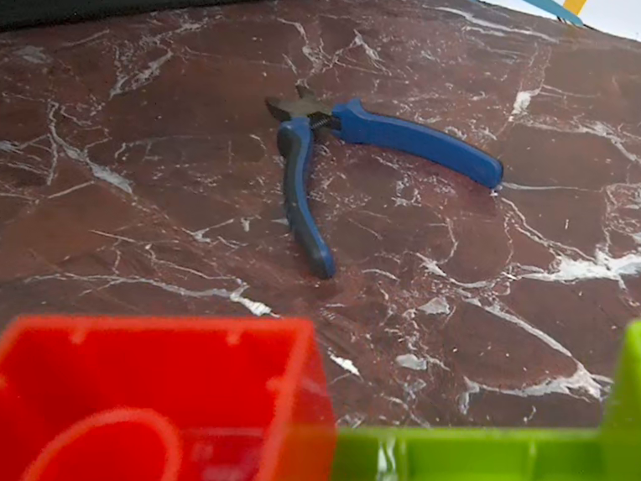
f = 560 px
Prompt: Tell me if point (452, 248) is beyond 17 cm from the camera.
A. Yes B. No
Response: A. Yes

